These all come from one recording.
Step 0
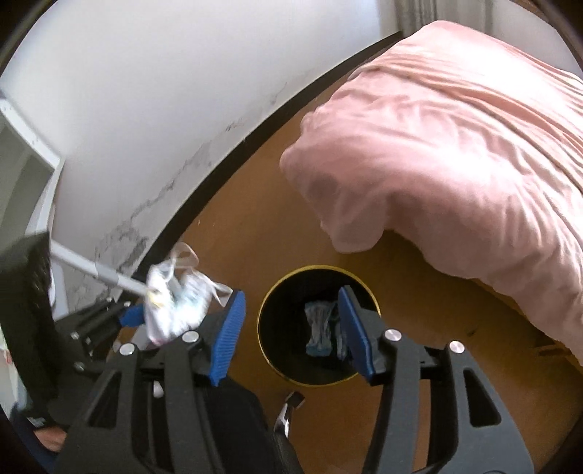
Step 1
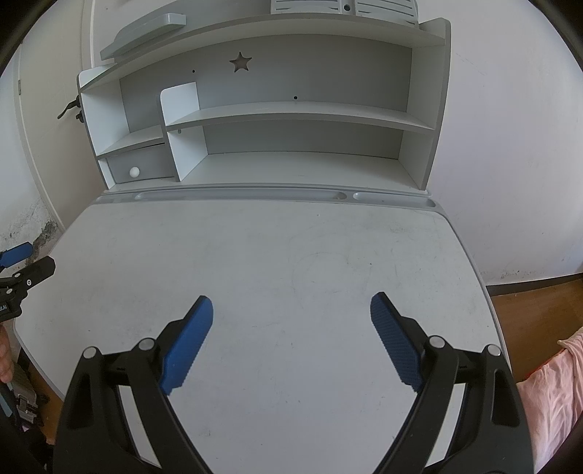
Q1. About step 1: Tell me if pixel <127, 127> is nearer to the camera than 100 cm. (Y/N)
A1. Y.

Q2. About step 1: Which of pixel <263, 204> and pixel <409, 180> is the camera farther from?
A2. It would be pixel <409, 180>.

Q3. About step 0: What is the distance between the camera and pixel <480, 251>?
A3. Pixel <480, 251> sits about 24.3 cm away.

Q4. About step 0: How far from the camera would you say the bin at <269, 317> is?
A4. 45.6 cm from the camera.

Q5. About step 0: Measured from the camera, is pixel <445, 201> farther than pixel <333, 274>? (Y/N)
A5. N.

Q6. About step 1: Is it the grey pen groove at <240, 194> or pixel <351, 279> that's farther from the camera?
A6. The grey pen groove at <240, 194> is the farther one.

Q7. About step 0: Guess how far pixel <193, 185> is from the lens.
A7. Roughly 87.1 cm from the viewpoint.

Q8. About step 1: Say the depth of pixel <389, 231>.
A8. Close to 28.4 cm.

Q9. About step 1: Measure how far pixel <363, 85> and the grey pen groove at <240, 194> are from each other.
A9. Approximately 33.7 cm.

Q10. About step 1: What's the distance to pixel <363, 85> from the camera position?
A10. Looks like 36.7 cm.

